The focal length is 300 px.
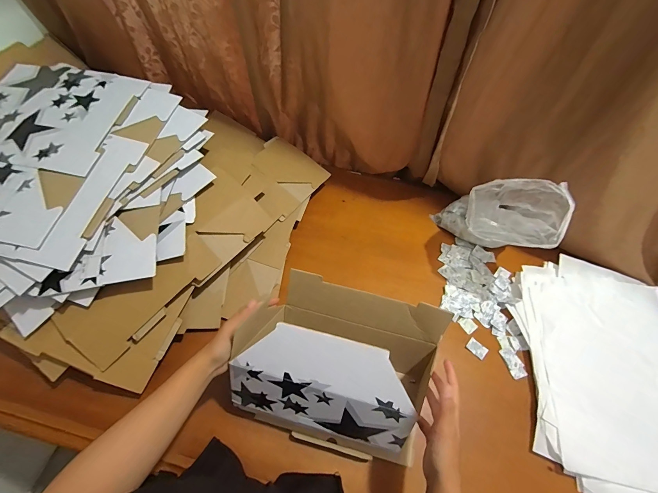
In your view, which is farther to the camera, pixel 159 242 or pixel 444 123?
pixel 444 123

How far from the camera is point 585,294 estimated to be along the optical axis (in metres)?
0.652

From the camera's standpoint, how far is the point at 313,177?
2.559 ft

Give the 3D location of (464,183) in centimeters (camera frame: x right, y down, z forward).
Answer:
(34.4, -16.1, 76.2)

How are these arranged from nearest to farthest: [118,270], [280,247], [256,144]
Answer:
1. [118,270]
2. [280,247]
3. [256,144]

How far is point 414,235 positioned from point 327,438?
49.3 centimetres

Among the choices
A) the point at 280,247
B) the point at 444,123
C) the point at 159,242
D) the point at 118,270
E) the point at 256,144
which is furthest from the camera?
the point at 256,144

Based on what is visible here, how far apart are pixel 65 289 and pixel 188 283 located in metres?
0.178

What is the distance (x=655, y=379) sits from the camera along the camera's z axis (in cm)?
57.1

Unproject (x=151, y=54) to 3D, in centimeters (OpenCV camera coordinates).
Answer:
(-44.5, -48.3, 75.4)

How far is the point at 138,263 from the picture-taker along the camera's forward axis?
0.486 meters

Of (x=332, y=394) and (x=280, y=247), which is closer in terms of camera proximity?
(x=332, y=394)

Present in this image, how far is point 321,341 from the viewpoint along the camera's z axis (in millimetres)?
406

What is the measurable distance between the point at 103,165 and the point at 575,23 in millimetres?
828

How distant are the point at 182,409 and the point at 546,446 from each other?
1.901 feet

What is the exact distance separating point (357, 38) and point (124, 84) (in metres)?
0.500

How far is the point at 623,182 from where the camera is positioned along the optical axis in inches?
21.35

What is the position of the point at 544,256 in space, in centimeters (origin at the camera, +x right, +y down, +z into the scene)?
(50.8, 2.4, 71.0)

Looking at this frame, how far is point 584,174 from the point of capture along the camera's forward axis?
567 millimetres

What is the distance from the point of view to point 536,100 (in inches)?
22.16

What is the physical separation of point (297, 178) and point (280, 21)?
0.321m

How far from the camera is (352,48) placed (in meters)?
0.568

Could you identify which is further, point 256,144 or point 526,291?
point 256,144
